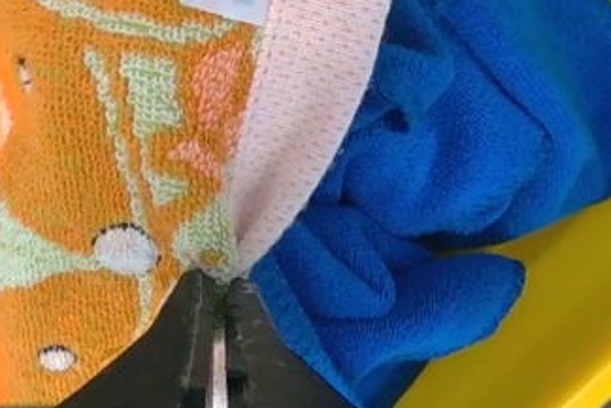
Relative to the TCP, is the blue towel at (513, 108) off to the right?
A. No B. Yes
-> B. Yes
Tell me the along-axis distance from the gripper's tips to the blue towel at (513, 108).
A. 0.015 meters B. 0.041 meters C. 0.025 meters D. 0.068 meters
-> D. 0.068 meters
